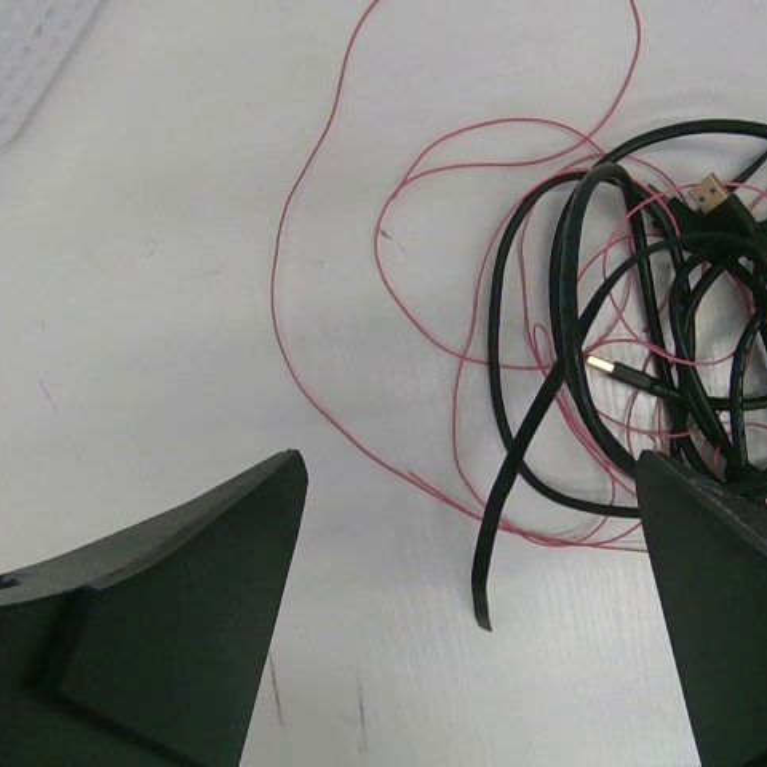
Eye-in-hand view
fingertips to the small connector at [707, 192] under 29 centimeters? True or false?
true
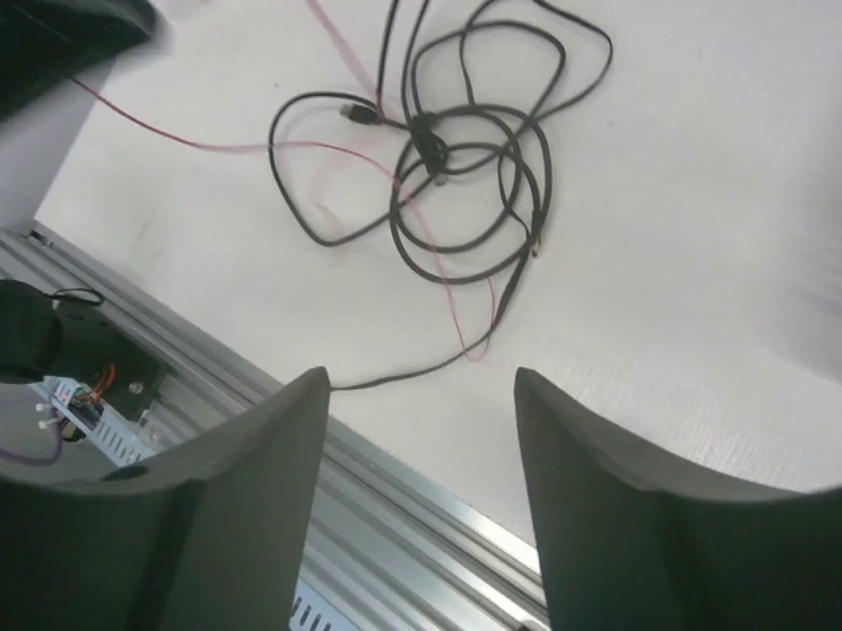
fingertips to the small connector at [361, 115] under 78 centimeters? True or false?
true
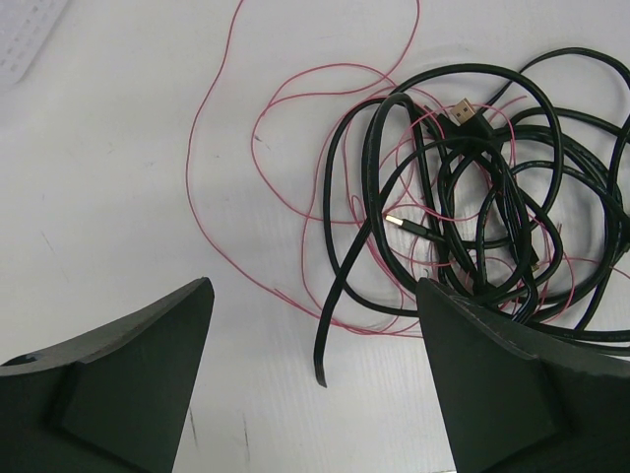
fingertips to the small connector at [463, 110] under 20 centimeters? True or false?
true
